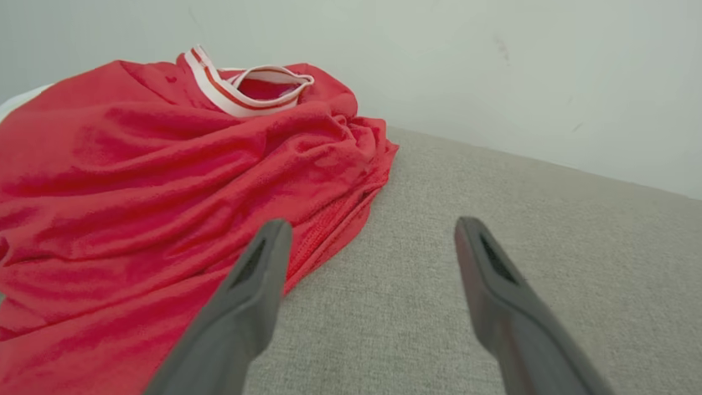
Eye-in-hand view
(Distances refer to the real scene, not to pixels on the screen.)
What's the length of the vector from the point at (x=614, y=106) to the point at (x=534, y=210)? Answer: 37.8 centimetres
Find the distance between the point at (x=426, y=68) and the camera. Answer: 55.4 centimetres
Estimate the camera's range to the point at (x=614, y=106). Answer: 57.4 centimetres
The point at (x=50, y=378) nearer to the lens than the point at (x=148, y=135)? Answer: yes
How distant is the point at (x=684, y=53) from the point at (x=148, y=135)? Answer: 66.0 centimetres
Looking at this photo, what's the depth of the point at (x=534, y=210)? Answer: 31.8 centimetres
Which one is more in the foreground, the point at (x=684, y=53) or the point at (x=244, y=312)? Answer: the point at (x=244, y=312)
